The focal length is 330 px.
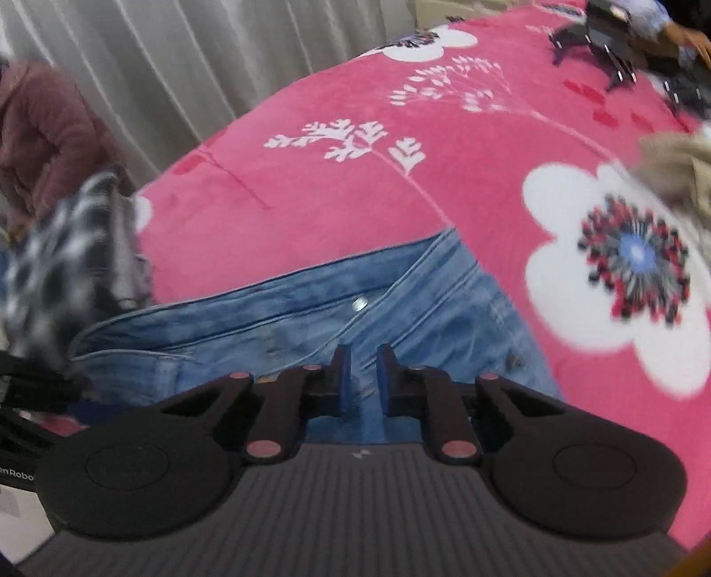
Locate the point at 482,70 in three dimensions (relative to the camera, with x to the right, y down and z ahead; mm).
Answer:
(202, -344, 437)

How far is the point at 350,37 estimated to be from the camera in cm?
105.9

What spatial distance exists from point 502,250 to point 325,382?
223 mm

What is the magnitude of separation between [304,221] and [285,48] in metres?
1.080

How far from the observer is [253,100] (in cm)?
109.7

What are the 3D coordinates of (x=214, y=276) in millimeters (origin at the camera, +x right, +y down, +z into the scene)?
(-146, -4, 312)

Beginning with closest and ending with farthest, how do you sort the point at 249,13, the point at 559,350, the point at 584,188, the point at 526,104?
the point at 559,350 → the point at 584,188 → the point at 526,104 → the point at 249,13

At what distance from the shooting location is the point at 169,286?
0.319 meters

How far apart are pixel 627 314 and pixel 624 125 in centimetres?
33.4

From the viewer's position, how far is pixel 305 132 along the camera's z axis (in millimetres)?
407

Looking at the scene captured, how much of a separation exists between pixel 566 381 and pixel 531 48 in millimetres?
634

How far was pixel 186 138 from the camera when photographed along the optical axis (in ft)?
3.483

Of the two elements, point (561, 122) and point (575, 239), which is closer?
point (575, 239)

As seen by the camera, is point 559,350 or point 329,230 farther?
point 329,230

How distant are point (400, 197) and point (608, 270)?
0.694 feet

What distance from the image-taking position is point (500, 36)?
515 mm

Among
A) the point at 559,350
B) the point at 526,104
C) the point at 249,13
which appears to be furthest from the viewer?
the point at 249,13

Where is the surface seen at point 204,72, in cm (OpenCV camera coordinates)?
(-55.2, -74.3, 91.6)

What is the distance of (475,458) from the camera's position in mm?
54

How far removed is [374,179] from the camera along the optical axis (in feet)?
1.100

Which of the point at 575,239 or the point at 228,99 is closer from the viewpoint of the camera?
the point at 575,239

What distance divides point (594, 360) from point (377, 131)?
341mm

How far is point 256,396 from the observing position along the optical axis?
0.265ft
